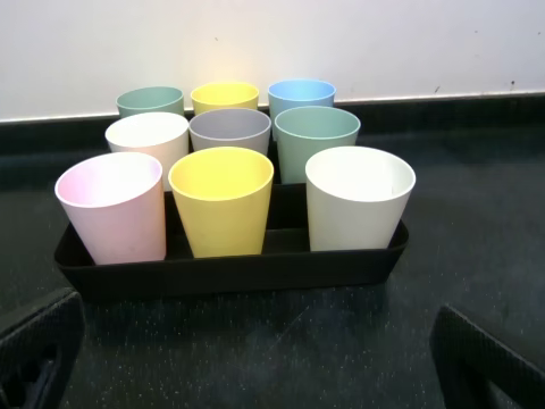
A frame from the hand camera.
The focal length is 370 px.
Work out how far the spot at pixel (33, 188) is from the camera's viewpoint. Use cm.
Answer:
42.0 centimeters from the camera.
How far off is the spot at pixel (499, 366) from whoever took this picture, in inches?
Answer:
Somewhere near 3.1 inches.
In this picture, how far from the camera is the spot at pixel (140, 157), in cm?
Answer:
28.5 centimeters, roughly.
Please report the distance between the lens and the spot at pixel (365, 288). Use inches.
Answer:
Roughly 11.8 inches.
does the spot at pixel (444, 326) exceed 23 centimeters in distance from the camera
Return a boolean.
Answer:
false
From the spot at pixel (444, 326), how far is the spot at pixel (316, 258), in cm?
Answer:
Just about 17.3 centimeters.
